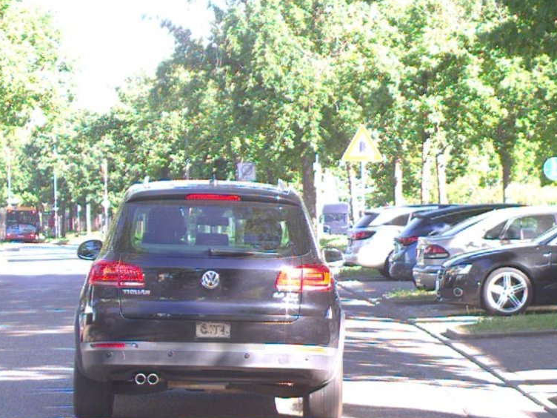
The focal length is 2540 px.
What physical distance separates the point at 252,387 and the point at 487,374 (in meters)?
6.13

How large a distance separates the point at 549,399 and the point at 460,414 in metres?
1.63

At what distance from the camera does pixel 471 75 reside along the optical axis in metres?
56.4

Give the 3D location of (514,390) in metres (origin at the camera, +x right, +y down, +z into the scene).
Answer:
(1.90, 1.45, 20.47)

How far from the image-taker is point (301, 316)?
16.3 metres

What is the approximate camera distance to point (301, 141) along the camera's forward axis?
256ft

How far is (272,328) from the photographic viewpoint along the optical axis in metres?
16.0

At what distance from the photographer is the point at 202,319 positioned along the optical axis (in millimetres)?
16126

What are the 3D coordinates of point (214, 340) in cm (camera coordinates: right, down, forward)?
(-41, 83, 1617)

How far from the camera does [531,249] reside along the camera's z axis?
33387 millimetres

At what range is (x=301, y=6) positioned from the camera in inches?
3152

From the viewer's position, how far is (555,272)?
33.5 meters

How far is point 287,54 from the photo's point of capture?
78.8 meters

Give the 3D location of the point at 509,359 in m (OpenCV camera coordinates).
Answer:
(2.22, 1.44, 24.40)
